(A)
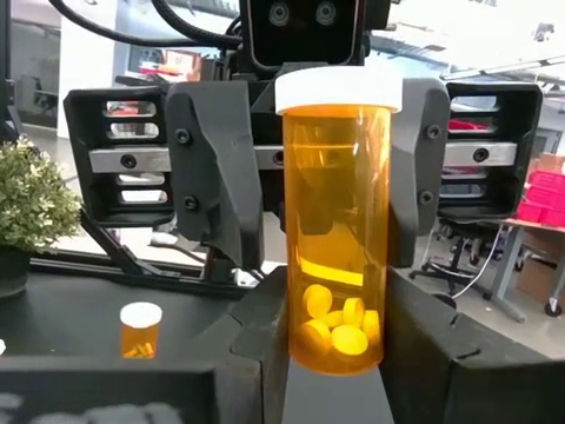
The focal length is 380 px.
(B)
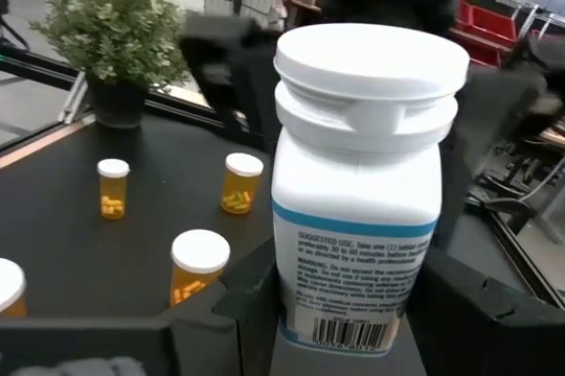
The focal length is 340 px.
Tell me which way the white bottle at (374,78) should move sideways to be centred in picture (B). left
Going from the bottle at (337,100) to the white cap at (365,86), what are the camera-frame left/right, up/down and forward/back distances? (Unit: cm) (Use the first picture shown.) right: 0.6 cm / up: 0.3 cm / forward: 0.0 cm
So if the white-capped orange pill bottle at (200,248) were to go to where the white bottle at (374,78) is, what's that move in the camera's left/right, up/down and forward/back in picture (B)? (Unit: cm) right: 9.6 cm / up: 6.6 cm / back: 21.6 cm
